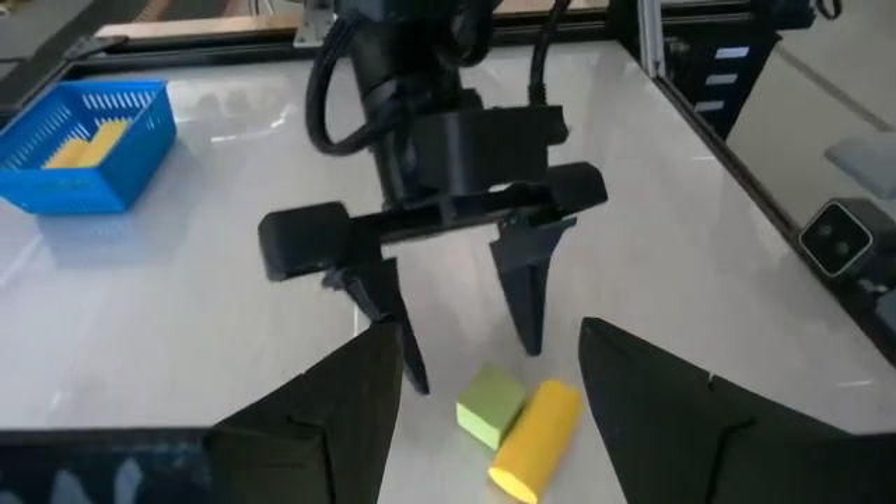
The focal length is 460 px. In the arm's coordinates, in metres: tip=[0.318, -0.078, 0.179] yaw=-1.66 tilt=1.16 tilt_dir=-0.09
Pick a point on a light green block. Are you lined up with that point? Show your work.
Light green block: at (493, 398)
Going straight down, the gripper lands: below the picture
Error right in the picture ≈ 0.014 m
Error up in the picture ≈ 0.061 m
Picture right, in the arm's axes = (cos(yaw), sin(yaw)) = (cos(-1.66), sin(-1.66)) = (-0.089, -0.996)
Picture up, in the arm's axes = (-sin(yaw), cos(yaw)) = (0.996, -0.089)
Move = error right × picture right + error up × picture up = 0.014 × (-0.089, -0.996) + 0.061 × (0.996, -0.089) = (0.060, -0.019) m
New position = tip + move = (0.318, -0.078) + (0.060, -0.019) = (0.378, -0.097) m
Distance to move = √(0.060² + (-0.019)²) = 0.063 m
Lined up (within 0.02 m)? 0.063 ≥ 0.02, so no
